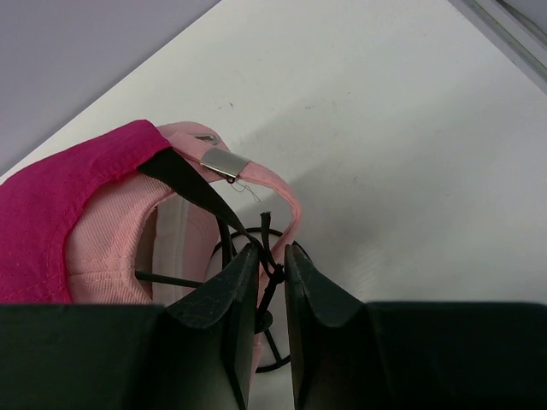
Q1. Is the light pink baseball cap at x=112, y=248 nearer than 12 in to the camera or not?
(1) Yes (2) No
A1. 1

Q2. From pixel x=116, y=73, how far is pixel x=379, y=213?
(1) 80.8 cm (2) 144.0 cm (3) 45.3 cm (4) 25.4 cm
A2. 3

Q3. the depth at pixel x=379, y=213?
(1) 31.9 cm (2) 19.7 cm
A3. 1

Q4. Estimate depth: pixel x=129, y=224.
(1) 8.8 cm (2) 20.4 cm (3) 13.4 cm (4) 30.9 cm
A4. 3

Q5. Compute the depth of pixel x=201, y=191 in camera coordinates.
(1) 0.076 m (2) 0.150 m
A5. 2

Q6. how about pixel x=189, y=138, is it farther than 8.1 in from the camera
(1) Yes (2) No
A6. 2

